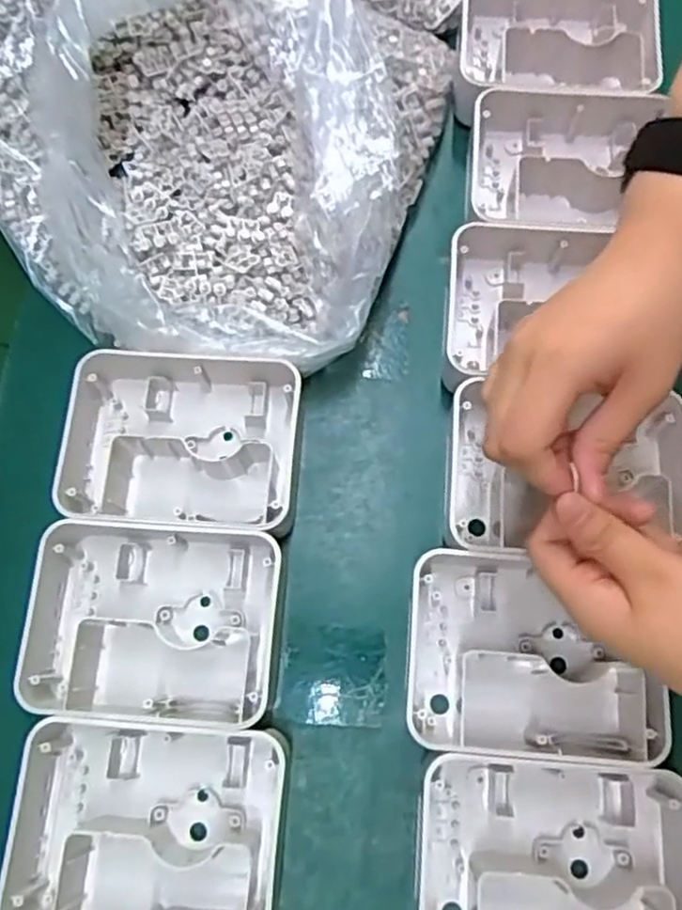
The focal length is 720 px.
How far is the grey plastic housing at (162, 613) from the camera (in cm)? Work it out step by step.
Edge pixels: (25, 623), (275, 623)
Actual size ≈ 13.3 cm
Apparent size = 275 - 25 = 250 px
Depth = focal length · actual size / apparent size = 720 · 13.3 / 250 = 38.3 cm
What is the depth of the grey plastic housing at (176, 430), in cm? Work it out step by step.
Edge pixels: (61, 439), (296, 438)
Actual size ≈ 13.4 cm
Apparent size = √((296 - 61)² + (439 - 438)²) = 235 px
Depth = focal length · actual size / apparent size = 720 · 13.4 / 235 = 41.1 cm
